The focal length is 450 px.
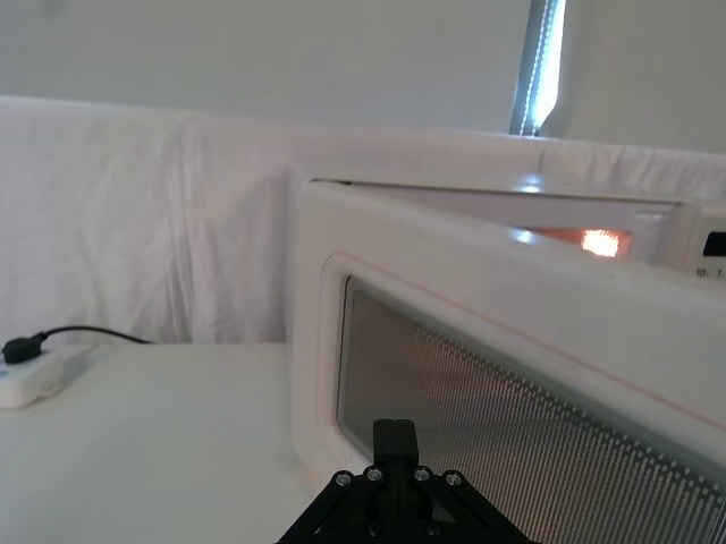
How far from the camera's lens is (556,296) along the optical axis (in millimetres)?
176

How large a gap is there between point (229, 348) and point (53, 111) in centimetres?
37.7

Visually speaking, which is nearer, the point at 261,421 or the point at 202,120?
the point at 261,421

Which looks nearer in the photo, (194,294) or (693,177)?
(194,294)

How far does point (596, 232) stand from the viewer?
384 millimetres

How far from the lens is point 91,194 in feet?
1.949

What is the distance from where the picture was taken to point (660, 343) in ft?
0.483

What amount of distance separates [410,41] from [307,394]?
2.393ft

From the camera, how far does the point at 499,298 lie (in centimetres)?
19.8

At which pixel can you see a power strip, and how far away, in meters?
(34,375), 0.461 meters

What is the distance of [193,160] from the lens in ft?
1.990

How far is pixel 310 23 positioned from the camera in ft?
2.629

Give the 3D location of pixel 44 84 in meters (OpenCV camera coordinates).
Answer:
(-0.541, -0.316, 0.748)

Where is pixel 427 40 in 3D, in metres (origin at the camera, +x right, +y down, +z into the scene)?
(0.114, -0.439, 0.846)

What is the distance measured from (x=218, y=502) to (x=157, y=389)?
0.194m

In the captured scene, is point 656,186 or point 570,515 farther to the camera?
point 656,186

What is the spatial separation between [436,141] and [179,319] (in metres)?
0.462

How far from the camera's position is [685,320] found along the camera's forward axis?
0.461ft
